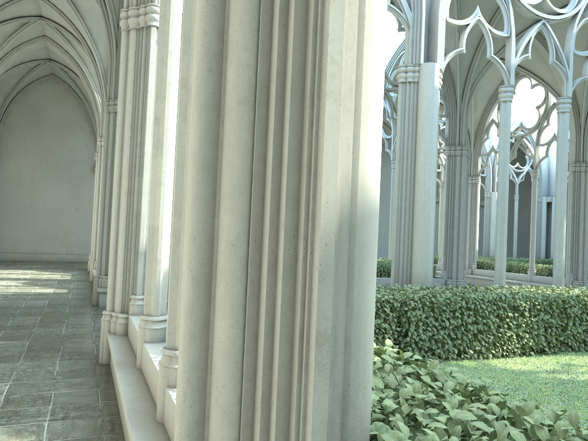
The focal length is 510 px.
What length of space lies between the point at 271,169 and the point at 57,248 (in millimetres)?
22129

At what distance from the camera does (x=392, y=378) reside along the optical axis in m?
2.43

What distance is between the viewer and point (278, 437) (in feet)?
4.64

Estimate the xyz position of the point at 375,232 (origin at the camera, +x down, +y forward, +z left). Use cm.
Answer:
(4, 172, -27)

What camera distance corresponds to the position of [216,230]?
1.57m

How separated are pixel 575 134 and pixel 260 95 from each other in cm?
1625

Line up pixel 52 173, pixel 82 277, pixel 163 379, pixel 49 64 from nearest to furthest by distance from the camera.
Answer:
1. pixel 163 379
2. pixel 82 277
3. pixel 49 64
4. pixel 52 173

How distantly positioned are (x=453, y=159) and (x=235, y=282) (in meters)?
12.7

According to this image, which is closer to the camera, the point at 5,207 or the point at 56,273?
the point at 56,273

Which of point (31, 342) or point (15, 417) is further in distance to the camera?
point (31, 342)

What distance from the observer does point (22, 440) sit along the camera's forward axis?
362 cm

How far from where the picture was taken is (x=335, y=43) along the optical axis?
4.63ft

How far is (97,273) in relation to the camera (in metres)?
10.1

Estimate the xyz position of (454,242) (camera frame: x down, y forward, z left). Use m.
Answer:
(0.56, 13.23, -4.17)

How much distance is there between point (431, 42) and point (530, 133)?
11.3 meters

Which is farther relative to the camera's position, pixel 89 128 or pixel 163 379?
pixel 89 128

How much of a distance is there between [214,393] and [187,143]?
78.7 inches

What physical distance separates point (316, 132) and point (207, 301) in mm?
609

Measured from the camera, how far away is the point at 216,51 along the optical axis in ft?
5.17

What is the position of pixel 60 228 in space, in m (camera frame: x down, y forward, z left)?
(0.35, 21.31, 9.79)

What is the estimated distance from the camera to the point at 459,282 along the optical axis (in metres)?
13.1

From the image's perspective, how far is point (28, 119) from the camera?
20897mm

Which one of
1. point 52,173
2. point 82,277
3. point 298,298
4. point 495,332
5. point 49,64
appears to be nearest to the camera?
point 298,298
